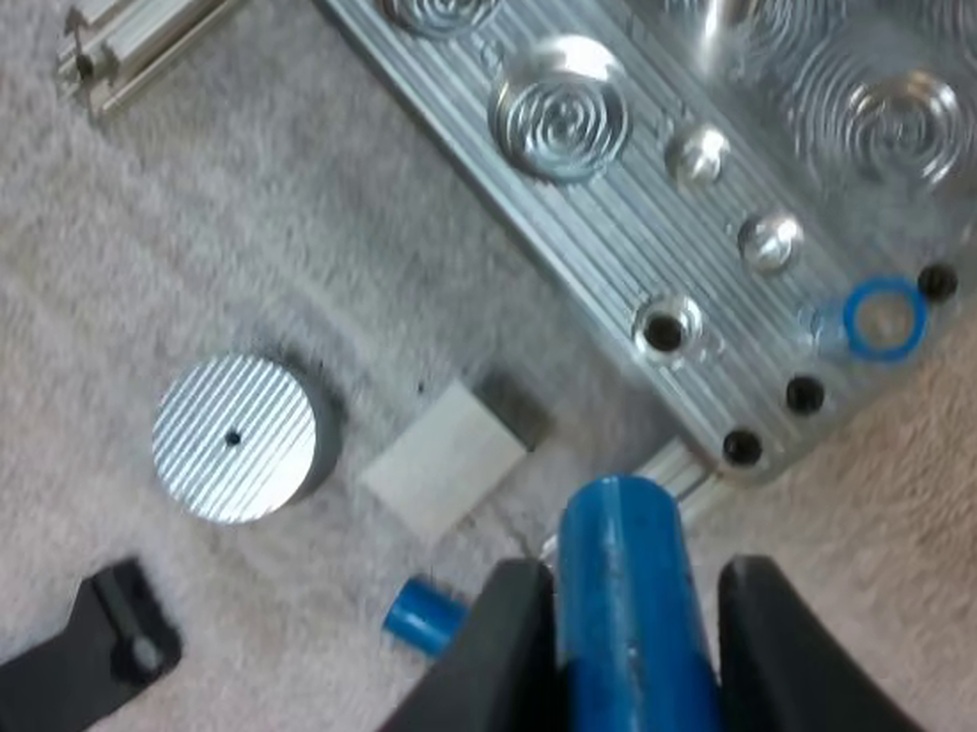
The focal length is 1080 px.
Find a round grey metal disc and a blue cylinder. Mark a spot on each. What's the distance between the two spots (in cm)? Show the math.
Round grey metal disc: pixel (234, 429), depth ≈ 32.8 cm
Blue cylinder: pixel (422, 619), depth ≈ 33.6 cm
Difference across the image ≈ 8.2 cm
Depth difference = 33.6 − 32.8 = 0.8 cm
Straight-line distance = √(difference across the image² + depth difference²) = √(8.2² + 0.8²) = 8.2 cm
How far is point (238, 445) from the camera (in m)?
0.33
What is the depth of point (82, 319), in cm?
35.9
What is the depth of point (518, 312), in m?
0.35
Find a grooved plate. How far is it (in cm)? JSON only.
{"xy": [722, 149], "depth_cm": 29.4}
